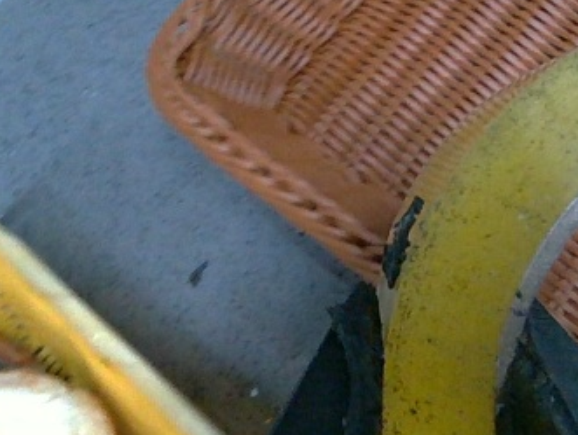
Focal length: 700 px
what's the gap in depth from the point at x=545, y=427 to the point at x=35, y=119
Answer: 304 millimetres.
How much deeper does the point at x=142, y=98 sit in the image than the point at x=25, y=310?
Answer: 67 millimetres.
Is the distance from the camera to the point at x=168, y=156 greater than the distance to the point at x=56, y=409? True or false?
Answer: True.
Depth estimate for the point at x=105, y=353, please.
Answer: 254 millimetres.
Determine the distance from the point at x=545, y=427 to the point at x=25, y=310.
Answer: 260 millimetres.
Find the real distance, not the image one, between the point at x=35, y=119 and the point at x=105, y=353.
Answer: 173 millimetres.
